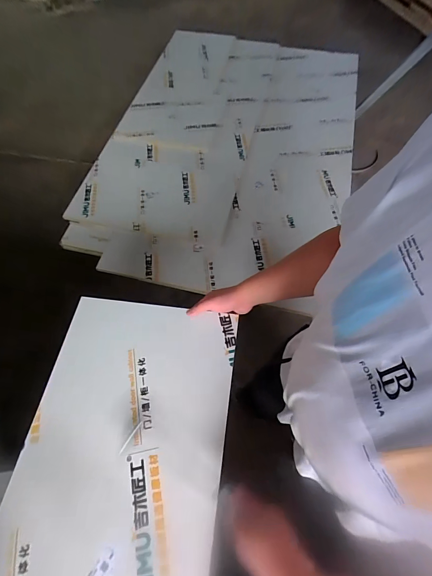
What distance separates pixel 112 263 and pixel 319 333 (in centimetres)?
104.6

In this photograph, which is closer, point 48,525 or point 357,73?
point 48,525

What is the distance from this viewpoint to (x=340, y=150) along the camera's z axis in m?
1.627

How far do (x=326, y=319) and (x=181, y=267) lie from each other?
37.38 inches

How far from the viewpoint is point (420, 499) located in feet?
0.782

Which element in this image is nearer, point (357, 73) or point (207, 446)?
point (207, 446)

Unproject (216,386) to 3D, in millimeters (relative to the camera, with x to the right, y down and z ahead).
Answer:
(1, 200, 637)

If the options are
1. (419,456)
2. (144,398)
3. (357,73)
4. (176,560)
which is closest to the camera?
(419,456)

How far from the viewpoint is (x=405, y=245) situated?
0.255 metres

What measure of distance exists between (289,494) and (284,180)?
1337mm

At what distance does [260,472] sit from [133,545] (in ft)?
2.822

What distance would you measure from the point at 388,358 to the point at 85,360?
1.963ft

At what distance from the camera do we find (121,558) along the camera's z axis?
50.7 cm

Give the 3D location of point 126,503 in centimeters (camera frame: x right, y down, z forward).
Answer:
(-15.3, 37.0, 54.0)

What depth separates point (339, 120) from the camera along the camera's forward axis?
5.889 ft

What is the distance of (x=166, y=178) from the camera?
4.953ft

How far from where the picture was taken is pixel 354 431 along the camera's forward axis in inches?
11.92

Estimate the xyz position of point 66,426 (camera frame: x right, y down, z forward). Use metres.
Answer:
(-0.283, 0.264, 0.597)

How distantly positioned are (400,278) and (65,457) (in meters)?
0.619

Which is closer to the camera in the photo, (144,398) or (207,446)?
(207,446)

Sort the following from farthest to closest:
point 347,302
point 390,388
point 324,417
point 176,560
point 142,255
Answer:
1. point 142,255
2. point 176,560
3. point 324,417
4. point 347,302
5. point 390,388

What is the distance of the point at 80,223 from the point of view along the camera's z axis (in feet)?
4.488

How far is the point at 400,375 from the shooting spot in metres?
0.254
